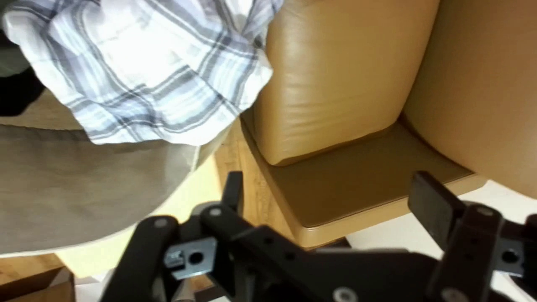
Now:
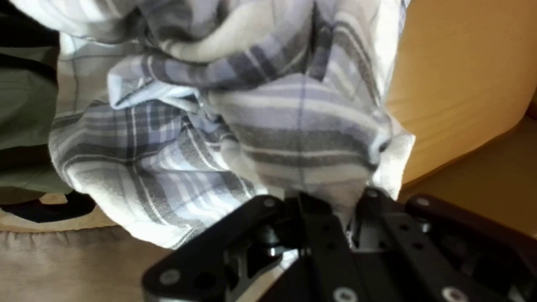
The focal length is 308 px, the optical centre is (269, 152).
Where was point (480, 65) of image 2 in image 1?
[365, 72]
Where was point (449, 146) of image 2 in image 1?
[335, 131]
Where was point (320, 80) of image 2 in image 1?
[206, 33]
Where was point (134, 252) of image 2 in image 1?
[57, 153]
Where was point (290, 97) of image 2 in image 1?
[188, 37]
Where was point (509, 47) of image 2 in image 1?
[388, 64]
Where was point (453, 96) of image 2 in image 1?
[343, 91]
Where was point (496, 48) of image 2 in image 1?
[378, 62]
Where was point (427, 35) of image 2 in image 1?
[329, 38]
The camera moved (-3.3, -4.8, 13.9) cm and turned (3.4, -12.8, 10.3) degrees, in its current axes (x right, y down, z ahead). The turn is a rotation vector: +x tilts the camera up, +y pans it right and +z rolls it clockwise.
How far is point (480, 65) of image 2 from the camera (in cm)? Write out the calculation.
In image 1: (365, 72)
Lens distortion: small
With the camera's turn undone = (365, 72) rotated by (-3.4, 12.8, -10.3) degrees = (429, 61)
Parallax in x = 429 - 480 = -51 px
Pixels from centre = 429 - 269 = 160 px
Depth = (focal length × move right - pixels from centre × move ahead) / parallax = (308 × (-3.3) - 160 × 13.9) / (-51) = (-1016.4 - 2224) / (-51) = -3240.4 / (-51) = 63.5 cm
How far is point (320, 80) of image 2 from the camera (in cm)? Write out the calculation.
In image 1: (206, 33)
Lens distortion: small
With the camera's turn undone = (206, 33) rotated by (-3.4, 12.8, -10.3) degrees = (258, 63)
Parallax in x = 258 - 320 = -62 px
Pixels from centre = 258 - 269 = -11 px
Depth = (focal length × move right - pixels from centre × move ahead) / parallax = (308 × (-3.3) - (-11) × 13.9) / (-62) = (-1016.4 - (-152.9)) / (-62) = -863.5 / (-62) = 13.9 cm
